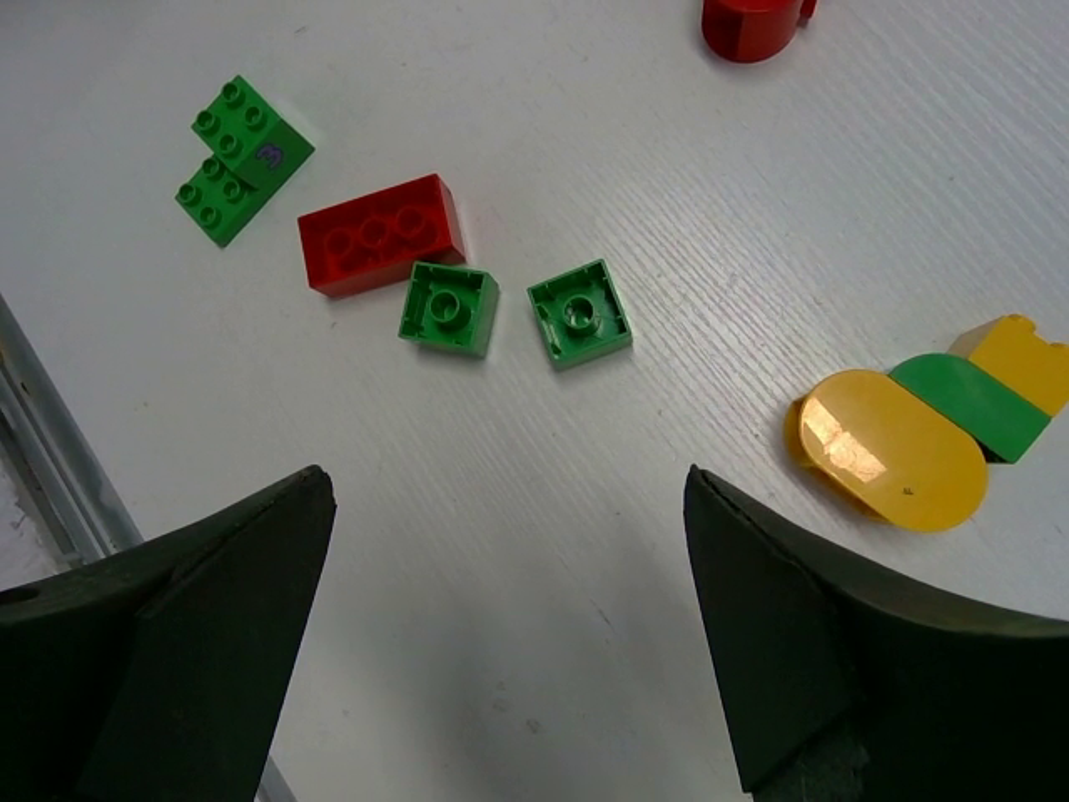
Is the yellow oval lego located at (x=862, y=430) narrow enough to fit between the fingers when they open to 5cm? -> Yes
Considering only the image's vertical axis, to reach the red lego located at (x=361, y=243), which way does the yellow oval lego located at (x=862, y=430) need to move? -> Up
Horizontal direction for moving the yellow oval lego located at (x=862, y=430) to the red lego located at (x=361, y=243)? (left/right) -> Left
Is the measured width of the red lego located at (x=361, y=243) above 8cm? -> No
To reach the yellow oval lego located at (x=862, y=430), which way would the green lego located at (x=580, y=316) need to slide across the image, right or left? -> Right
